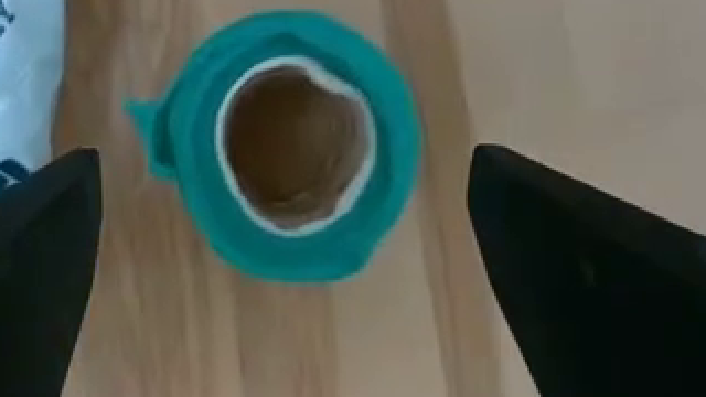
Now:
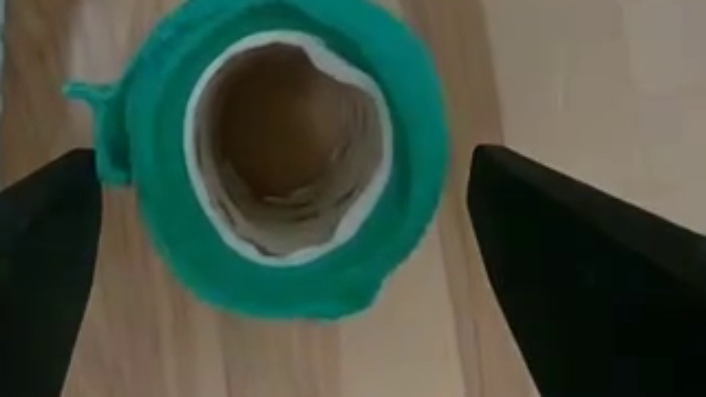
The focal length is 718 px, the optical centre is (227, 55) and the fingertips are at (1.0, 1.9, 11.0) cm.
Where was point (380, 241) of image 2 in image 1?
[370, 214]
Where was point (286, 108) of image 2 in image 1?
[291, 123]
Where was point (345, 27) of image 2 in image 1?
[339, 53]
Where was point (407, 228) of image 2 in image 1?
[390, 204]
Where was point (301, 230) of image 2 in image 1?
[306, 213]
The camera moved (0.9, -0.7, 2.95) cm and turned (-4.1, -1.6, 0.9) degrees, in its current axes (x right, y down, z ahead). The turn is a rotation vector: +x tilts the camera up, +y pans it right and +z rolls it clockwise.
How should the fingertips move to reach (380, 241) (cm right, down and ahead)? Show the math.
Match in image 1: (370, 214)
Lens distortion: small
Corrected for the turn = (370, 214) rotated by (4.1, 1.6, -0.9) degrees = (391, 159)
Shift in y = 159 − 241 = -82 px
Pixels from centre = 159 − 55 = 104 px
Depth = (focal length × move down − pixels from centre × move ahead) / shift = (718 × (-0.7) − 104 × 2.95) / (-82) = (-502.6 − 306.8) / (-82) = -809.4 / (-82) = 9.9 cm
Right of the camera = (x − centre x) × depth / focal length = (380 − 227) × 9.9 / 718 = 2.1 cm
Down from the camera = (y − centre y) × depth / focal length = (241 − 55) × 9.9 / 718 = 2.6 cm
Offset = (right, down, depth) − fingertips = (2.1, 2.6, 9.9) − (1.0, 1.9, 11.0) = (1.1, 0.7, -1.1) cm
Would closing now pinch that exact spot? yes
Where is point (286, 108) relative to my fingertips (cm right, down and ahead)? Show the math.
Match in image 1: (291, 123)
Lens distortion: small
Corrected for the turn = (291, 123) rotated by (4.1, 1.6, -0.9) degrees = (312, 70)
Shift in y = 70 − 108 = -38 px
Pixels from centre = 70 − 55 = 15 px
Depth = (focal length × move down − pixels from centre × move ahead) / shift = (718 × (-0.7) − 15 × 2.95) / (-38) = (-502.6 − 44.25) / (-38) = -546.85 / (-38) = 14.4 cm
Right of the camera = (x − centre x) × depth / focal length = (286 − 227) × 14.4 / 718 = 1.2 cm
Down from the camera = (y − centre y) × depth / focal length = (108 − 55) × 14.4 / 718 = 1.1 cm
Offset = (right, down, depth) − fingertips = (1.2, 1.1, 14.4) − (1.0, 1.9, 11.0) = (0.2, -0.8, 3.4) cm
Would closing now pinch that exact spot? no
